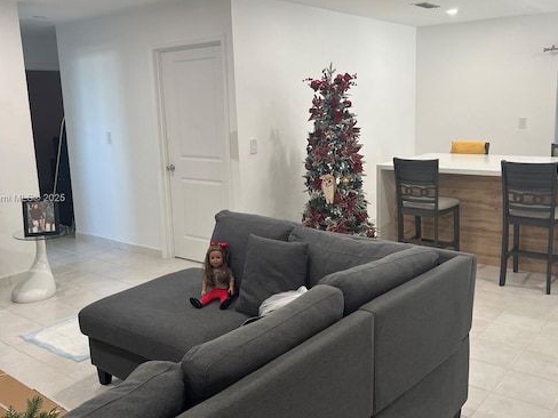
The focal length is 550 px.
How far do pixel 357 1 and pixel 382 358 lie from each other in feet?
13.7

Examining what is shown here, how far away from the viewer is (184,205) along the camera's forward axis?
5456 mm

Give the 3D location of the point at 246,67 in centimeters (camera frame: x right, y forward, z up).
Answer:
(-28, 474, 123)

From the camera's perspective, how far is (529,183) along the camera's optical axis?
4.08 meters

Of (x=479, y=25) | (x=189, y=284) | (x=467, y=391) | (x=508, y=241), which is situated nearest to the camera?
(x=467, y=391)

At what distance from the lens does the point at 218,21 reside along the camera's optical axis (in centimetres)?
465

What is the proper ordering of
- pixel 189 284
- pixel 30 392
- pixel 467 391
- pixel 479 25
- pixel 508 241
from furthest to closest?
pixel 479 25, pixel 508 241, pixel 189 284, pixel 467 391, pixel 30 392

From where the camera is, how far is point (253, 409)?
1.41 meters

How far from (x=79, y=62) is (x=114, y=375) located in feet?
14.1

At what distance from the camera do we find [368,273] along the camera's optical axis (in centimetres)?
211

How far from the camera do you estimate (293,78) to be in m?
5.27

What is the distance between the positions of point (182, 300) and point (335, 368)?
4.59 feet

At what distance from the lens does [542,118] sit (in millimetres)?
6479

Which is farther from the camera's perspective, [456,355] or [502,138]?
[502,138]

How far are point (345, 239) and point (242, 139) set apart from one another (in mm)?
2244

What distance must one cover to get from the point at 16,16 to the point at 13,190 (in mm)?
1510

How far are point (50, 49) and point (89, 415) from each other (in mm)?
7008

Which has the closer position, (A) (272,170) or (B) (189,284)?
(B) (189,284)

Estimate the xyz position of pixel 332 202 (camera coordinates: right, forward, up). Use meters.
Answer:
(0.47, 4.85, 0.06)

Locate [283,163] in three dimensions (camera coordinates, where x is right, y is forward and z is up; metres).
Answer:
(0.04, 5.27, 0.44)

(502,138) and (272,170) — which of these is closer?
(272,170)

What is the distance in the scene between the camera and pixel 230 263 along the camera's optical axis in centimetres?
307

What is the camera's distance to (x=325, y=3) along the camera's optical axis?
530 centimetres
